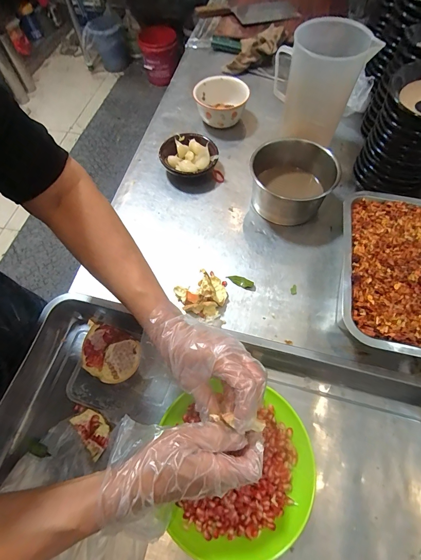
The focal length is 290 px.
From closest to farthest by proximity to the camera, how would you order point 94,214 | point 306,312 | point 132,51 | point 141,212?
1. point 94,214
2. point 306,312
3. point 141,212
4. point 132,51

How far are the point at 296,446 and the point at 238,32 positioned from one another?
107.6cm

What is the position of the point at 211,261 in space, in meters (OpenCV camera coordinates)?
(0.002, -0.034, 0.527)

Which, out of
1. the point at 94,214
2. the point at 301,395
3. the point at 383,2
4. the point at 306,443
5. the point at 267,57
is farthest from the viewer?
the point at 267,57

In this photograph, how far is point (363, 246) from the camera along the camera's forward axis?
41.3 cm

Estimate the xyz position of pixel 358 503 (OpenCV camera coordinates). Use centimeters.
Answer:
(18.0, 27.1, 35.4)

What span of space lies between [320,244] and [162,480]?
449 mm

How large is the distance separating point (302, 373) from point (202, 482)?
219mm

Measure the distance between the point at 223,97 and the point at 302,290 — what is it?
1.623ft

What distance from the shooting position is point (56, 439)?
383 mm

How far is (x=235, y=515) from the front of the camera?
13.02 inches

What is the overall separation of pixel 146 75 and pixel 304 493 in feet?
7.714

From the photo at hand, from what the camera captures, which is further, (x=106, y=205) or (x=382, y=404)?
(x=382, y=404)

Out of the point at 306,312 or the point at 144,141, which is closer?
the point at 306,312

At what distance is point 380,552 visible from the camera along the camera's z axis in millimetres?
333

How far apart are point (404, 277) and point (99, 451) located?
0.457m

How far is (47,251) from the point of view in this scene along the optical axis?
1.501 m

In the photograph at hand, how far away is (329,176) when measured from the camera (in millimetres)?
563

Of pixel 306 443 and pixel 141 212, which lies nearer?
pixel 306 443

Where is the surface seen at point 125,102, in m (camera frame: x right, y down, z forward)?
(-0.561, -1.179, 1.940)

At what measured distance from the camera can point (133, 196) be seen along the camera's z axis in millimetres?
603

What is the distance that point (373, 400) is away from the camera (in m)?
0.404

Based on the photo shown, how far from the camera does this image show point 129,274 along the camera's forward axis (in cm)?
33.3
